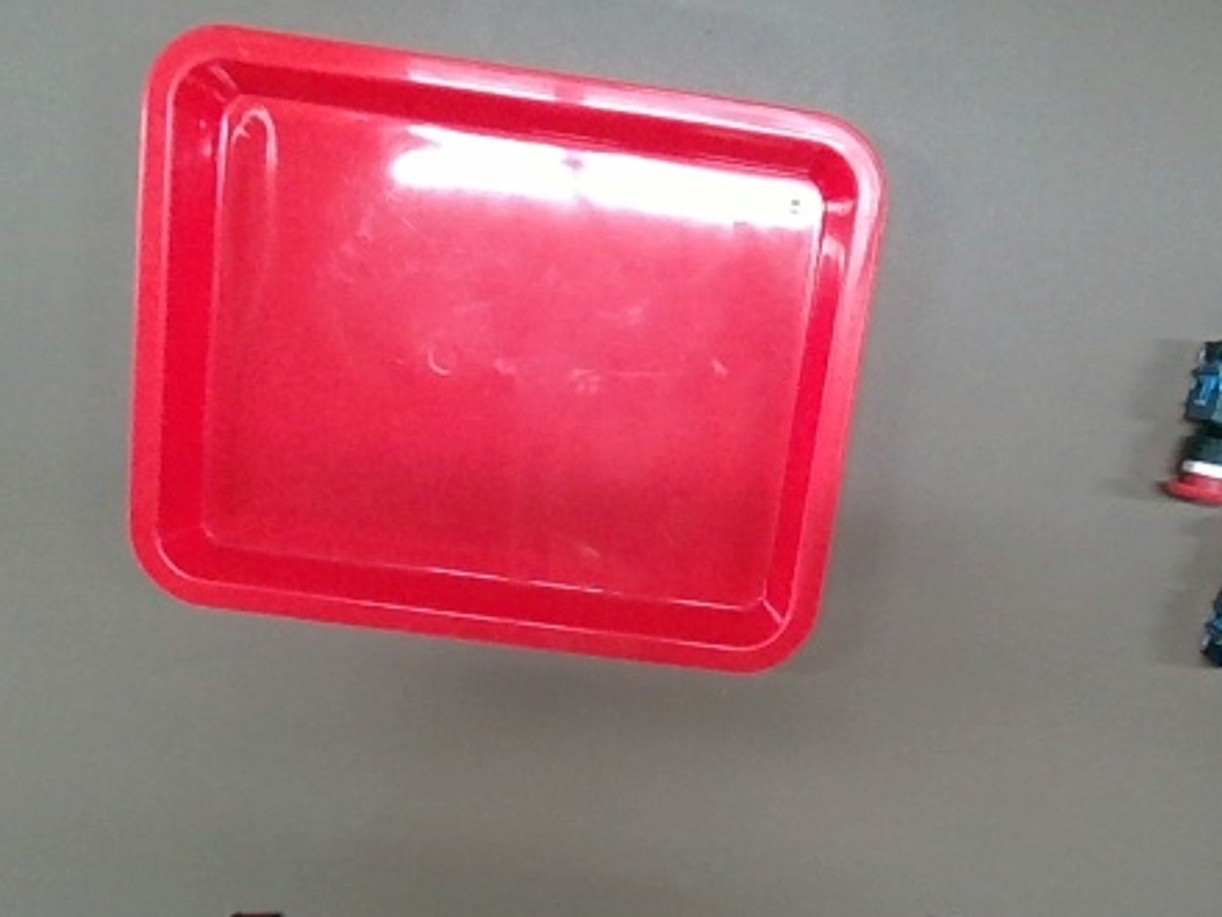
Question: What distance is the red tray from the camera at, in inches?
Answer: 20.6 inches

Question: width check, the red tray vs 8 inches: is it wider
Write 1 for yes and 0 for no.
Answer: 1

